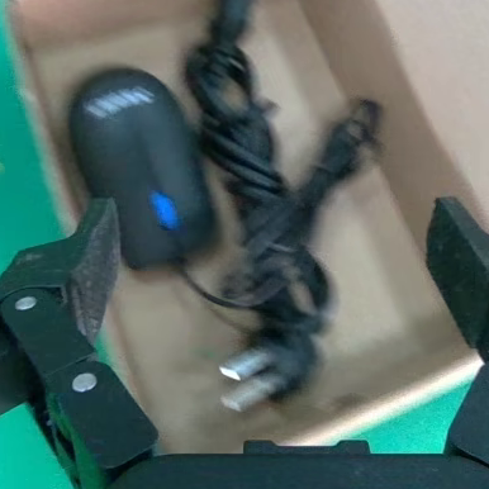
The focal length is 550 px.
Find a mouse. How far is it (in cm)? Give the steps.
Pixel: (132, 132)
Edges: (103, 71), (182, 259)
Size in the image = √((182 - 103)² + (259 - 71)²) = 204 px
Real size ≈ 10.9 cm
Distance from the camera = focal length × real size / size in the image = 550 × 10.9 / 204 = 29.4 cm
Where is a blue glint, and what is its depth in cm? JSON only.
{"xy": [161, 203], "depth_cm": 28.4}
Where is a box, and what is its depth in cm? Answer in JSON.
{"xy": [98, 18], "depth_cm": 32.3}
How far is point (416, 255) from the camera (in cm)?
34.0
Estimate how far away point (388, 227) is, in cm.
34.1
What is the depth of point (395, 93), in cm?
31.6
